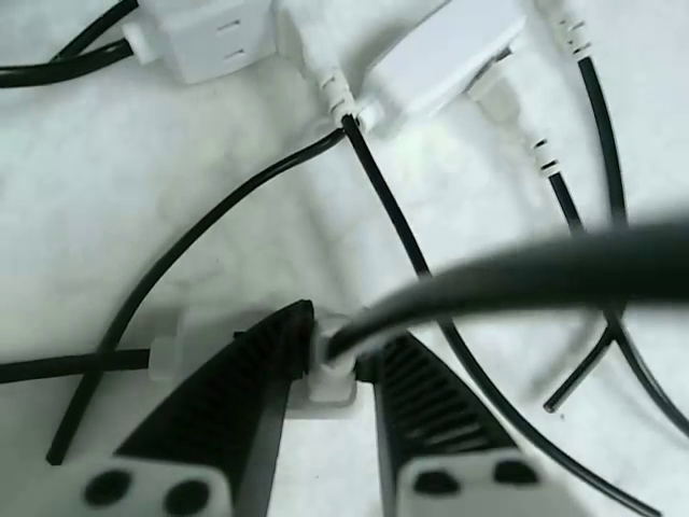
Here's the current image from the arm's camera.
Measure how far the surface at 422,374 and the surface at 72,141 are from each other. -> 4.4 inches
Answer this for the image: the surface at 465,167 closer to the camera than the surface at 422,374? (yes/no) -> No
How far is the surface at 202,165 to the surface at 170,164? -> 0.3 inches
